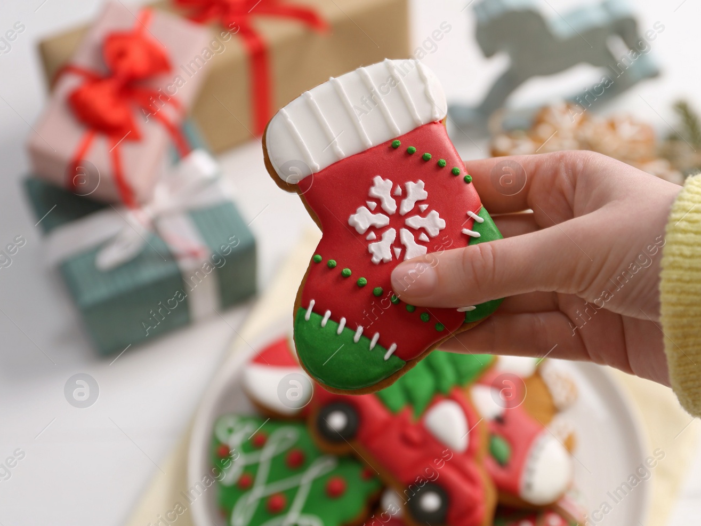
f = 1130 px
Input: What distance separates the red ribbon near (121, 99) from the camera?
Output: Approximately 55.5 cm.
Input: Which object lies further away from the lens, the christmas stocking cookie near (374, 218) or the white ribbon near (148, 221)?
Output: The white ribbon.
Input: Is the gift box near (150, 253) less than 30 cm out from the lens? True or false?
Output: False.
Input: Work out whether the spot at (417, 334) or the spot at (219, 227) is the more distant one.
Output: The spot at (219, 227).
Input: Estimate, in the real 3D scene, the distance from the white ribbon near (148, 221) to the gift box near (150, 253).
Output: Approximately 1.7 cm.
